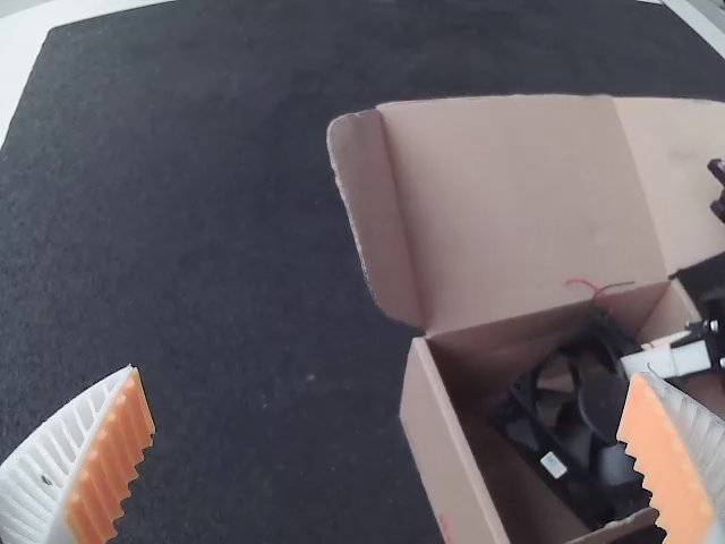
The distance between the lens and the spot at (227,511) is 33 cm.
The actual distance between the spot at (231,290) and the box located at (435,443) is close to 20 cm.
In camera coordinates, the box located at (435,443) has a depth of 31 cm.
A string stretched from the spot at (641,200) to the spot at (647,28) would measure 59 cm.
